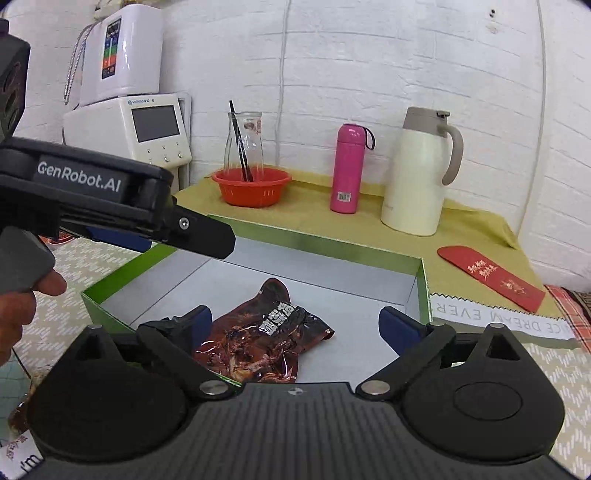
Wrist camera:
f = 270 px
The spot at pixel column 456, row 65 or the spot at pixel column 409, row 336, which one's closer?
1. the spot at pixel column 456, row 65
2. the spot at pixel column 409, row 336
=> 2.
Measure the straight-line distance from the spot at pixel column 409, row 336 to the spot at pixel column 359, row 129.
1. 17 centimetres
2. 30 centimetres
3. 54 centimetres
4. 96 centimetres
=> 3.
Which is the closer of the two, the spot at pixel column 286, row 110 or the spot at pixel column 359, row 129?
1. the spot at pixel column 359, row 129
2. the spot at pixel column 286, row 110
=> 1.
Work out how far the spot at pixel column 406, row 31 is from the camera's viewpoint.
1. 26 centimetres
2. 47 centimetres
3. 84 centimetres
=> 2.
